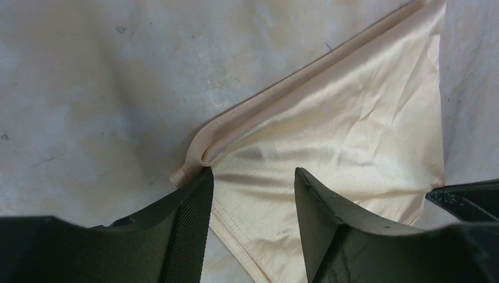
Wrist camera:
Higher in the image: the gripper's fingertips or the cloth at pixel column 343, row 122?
the cloth at pixel column 343, row 122
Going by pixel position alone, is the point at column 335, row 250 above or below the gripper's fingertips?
below
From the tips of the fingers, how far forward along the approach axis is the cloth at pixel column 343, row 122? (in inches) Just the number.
2.4
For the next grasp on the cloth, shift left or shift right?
right
